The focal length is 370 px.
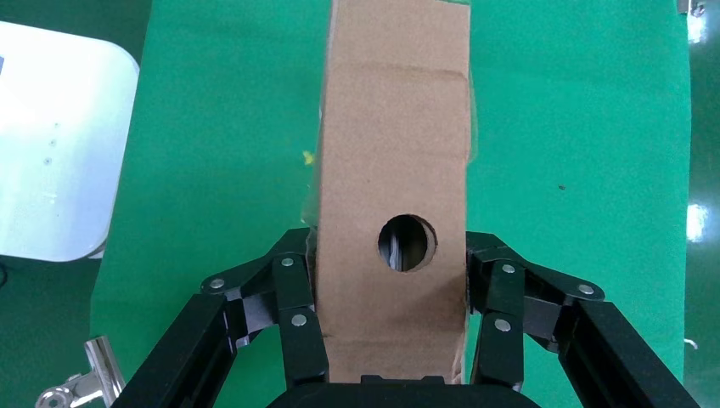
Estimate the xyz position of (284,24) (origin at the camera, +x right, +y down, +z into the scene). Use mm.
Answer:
(-72, -168, 337)

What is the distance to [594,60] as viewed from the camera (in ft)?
1.21

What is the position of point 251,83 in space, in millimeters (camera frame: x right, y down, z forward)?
(-98, -111, 328)

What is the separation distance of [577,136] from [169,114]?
1.245 feet

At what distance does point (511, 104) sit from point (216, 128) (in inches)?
10.86

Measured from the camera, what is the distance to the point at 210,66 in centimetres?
32.8

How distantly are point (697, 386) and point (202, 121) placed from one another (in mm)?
534

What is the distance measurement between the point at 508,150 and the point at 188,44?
0.31 meters

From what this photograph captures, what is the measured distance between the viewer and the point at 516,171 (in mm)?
350

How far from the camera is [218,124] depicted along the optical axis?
32.3cm

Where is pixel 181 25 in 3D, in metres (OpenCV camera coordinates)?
(-0.163, -0.164, 0.331)

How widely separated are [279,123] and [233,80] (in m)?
0.06

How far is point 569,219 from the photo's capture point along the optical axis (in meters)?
0.35

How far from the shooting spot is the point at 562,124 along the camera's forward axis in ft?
1.17

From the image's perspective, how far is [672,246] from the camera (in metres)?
0.35

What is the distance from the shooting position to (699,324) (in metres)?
0.37

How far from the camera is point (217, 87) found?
1.070 feet

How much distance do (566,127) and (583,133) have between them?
0.02 meters
